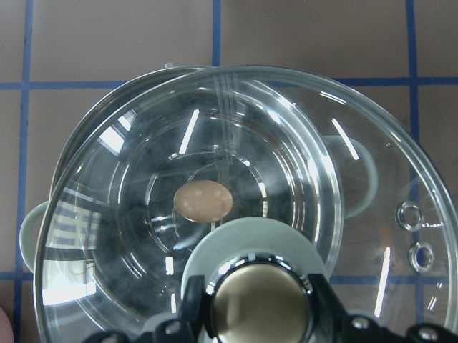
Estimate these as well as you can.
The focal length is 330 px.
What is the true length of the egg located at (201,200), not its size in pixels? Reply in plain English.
I make the egg located at (201,200) about 1.8 in.

